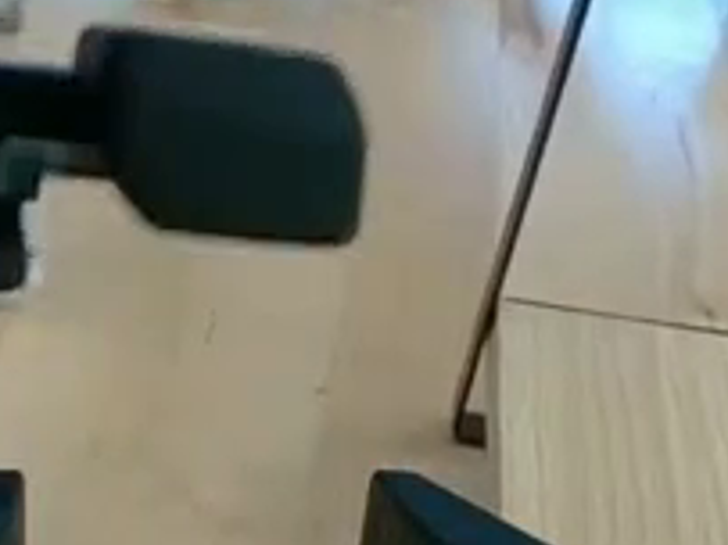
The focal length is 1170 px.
What is the distance between the camera and the surface at (x=55, y=317)? I need it in centimeters.
Answer: 34.2 centimetres
checking depth order, the surface at (x=199, y=1) or the surface at (x=206, y=528) nearer the camera?
Answer: the surface at (x=206, y=528)
Work out how far the surface at (x=364, y=403) is from the camera's viewpoint. I need it in centimeters.
Answer: 33.8 centimetres
